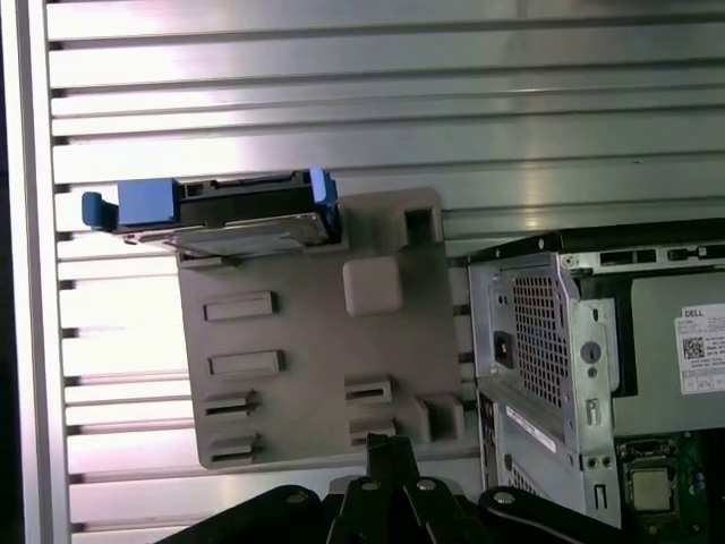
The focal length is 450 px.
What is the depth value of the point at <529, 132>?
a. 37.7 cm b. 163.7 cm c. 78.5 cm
a
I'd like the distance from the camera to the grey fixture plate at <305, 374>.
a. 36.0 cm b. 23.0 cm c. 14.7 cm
a
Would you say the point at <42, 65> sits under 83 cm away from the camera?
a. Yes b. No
a
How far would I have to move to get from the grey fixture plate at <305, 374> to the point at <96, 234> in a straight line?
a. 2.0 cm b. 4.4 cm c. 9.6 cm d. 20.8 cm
d
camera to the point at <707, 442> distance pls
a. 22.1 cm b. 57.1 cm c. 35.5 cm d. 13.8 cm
c
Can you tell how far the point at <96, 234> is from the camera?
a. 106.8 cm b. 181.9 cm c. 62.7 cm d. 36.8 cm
d
